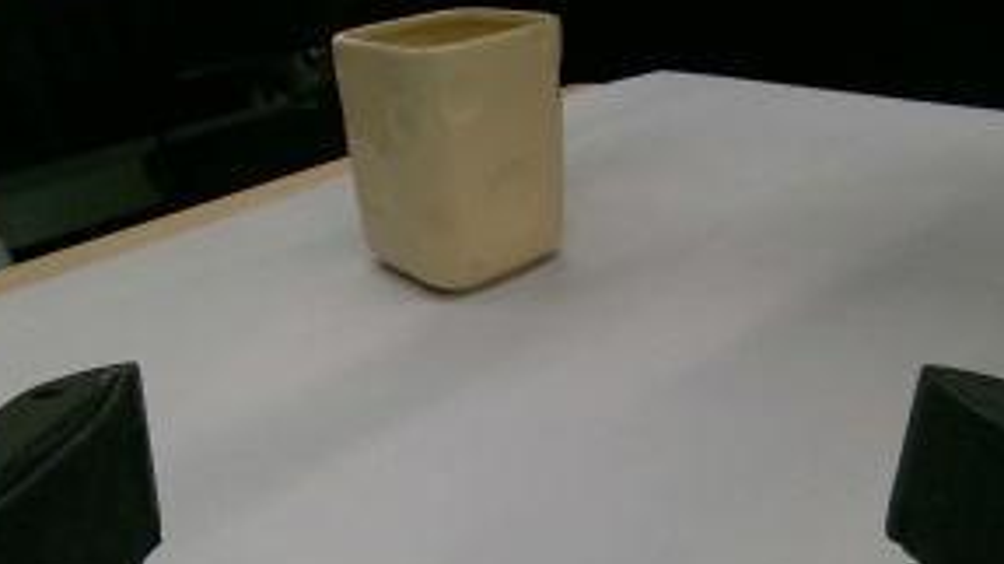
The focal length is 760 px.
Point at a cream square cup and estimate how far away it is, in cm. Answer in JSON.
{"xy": [449, 71], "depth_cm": 30.2}
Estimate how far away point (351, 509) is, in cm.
24.5
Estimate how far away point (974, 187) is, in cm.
42.4
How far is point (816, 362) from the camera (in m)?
0.29
